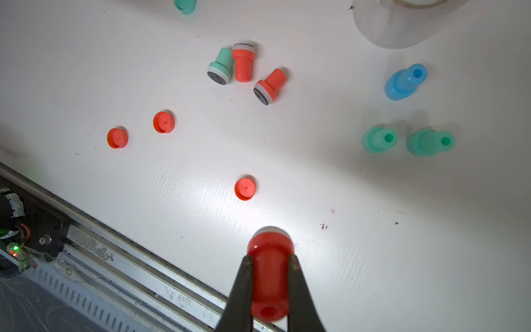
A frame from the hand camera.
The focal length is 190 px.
Operator: A tight bounding box around the metal rail at 129,247 must grow to also include the red stamp at 268,276. Which side edge has to be pushed outward, the left or right one?
Robot: Right
Operator: If we cropped this photo down to only its left half, would the metal rail at 129,247 still be in it?
Robot: Yes
